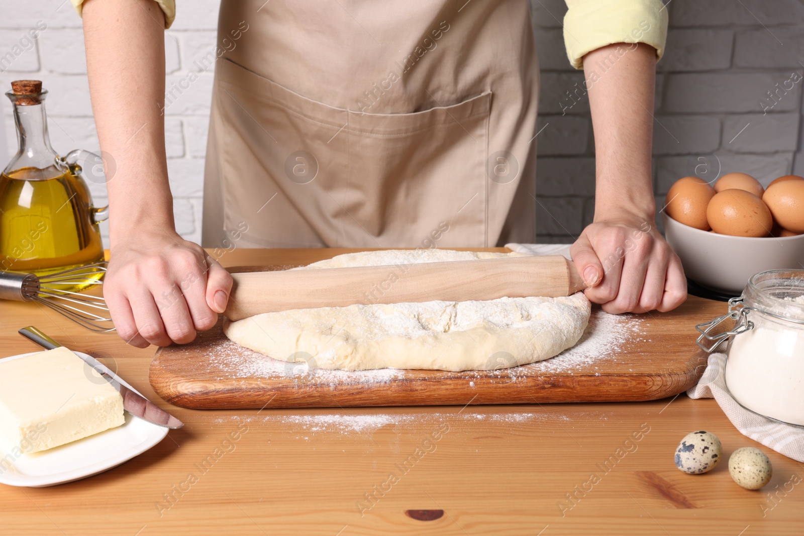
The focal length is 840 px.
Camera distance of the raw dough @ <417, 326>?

About 65.5 centimeters from the camera.

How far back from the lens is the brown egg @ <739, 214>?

I'd say 72.9 centimeters.

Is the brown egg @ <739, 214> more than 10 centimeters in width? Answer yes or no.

No.

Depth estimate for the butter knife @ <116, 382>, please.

It's roughly 60.7 centimeters from the lens.

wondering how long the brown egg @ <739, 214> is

I'd put the brown egg @ <739, 214> at 5.9 centimeters.

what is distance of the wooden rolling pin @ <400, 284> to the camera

The depth is 68.7 centimeters.

